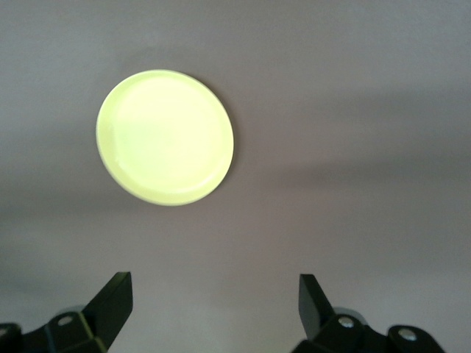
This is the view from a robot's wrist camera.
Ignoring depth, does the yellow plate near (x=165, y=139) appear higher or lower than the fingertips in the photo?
Higher

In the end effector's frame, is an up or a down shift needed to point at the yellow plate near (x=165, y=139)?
Up

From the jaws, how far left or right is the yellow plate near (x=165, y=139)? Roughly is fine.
Left by 9 centimetres

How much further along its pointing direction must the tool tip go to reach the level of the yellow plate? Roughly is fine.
24 centimetres

